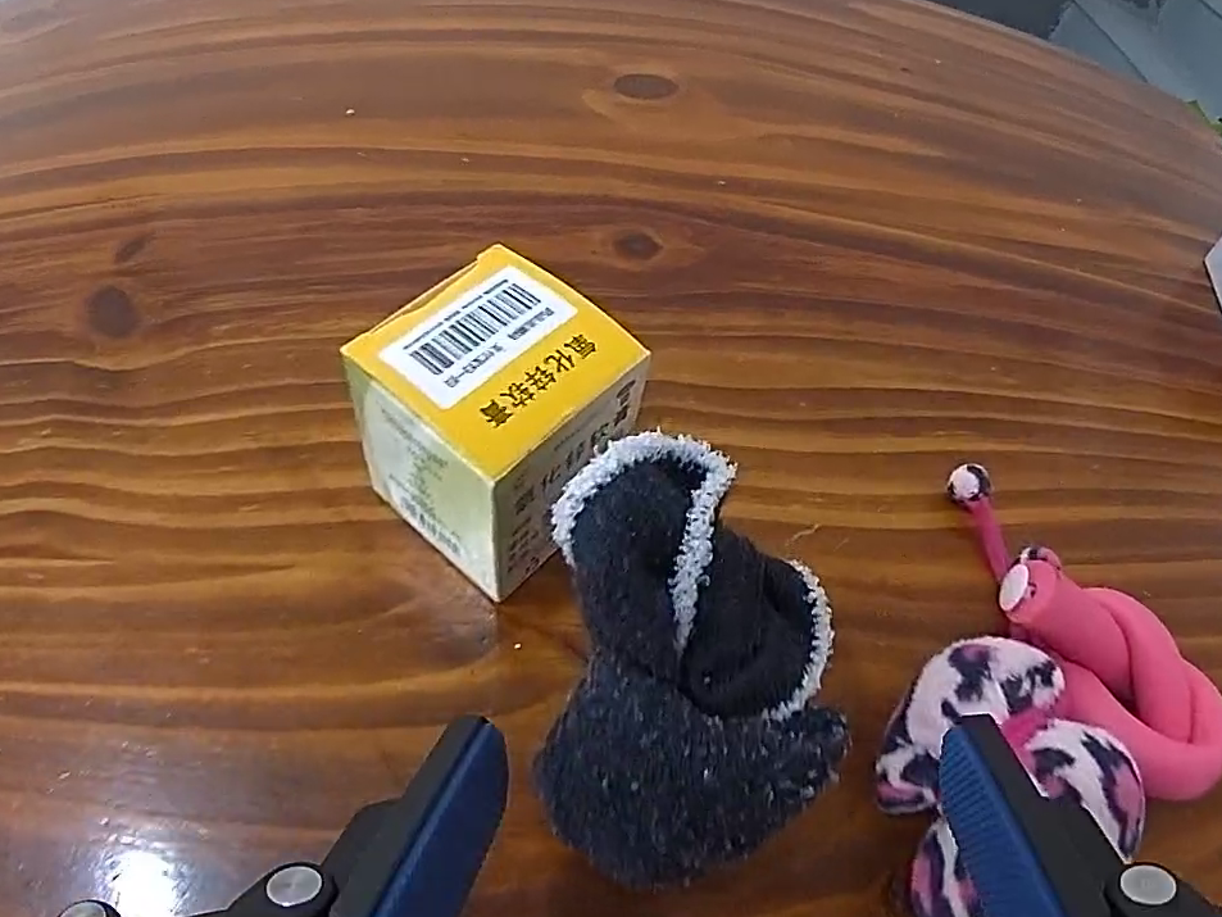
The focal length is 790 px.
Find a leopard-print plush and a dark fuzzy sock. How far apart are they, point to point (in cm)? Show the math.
Leopard-print plush: at (1089, 776), depth ≈ 13.7 cm
Dark fuzzy sock: at (686, 685), depth ≈ 12.2 cm
Gap across the image ≈ 8.1 cm
Depth gap = 13.7 − 12.2 = 1.5 cm
Straight-line distance = √(gap across the image² + depth gap²) = √(8.1² + 1.5²) = 8.2 cm
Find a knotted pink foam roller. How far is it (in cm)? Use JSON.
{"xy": [1134, 670], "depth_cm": 18.0}
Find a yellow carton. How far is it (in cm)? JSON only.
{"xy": [493, 408], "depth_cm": 13.6}
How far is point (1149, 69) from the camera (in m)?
1.188
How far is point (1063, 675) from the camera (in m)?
0.162
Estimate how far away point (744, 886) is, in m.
0.152
